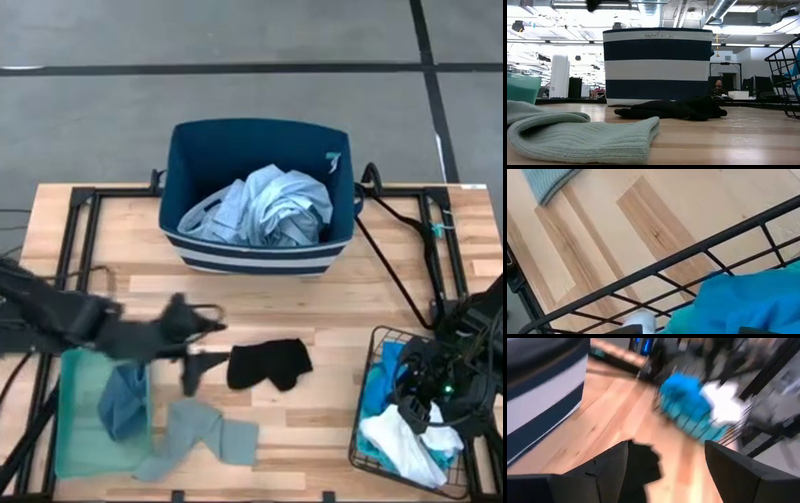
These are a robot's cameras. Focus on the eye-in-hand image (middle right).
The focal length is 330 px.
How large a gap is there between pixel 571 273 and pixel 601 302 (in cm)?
5.1

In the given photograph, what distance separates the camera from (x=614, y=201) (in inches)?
13.54

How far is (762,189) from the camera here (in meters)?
0.28

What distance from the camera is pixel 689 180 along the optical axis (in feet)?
1.01

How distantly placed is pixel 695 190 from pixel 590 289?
0.14m

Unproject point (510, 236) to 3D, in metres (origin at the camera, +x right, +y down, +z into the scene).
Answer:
(-0.176, -0.018, 0.409)

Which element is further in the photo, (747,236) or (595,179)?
(595,179)

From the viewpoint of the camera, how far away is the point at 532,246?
15.32 inches

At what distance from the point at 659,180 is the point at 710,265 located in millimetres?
99

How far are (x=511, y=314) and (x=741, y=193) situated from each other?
1623 mm

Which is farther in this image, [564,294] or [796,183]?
[564,294]

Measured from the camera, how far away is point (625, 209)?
336mm

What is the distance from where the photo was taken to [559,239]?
0.37 m

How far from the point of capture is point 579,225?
360mm

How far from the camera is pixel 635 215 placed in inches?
12.94

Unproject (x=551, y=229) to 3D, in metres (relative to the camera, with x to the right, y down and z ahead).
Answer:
(-0.116, -0.024, 0.379)

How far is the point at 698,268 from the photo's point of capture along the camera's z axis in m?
0.29

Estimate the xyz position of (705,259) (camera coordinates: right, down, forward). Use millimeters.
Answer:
(46, 8, 288)

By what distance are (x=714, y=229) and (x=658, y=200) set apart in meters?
0.06

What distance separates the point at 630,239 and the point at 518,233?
16.0cm
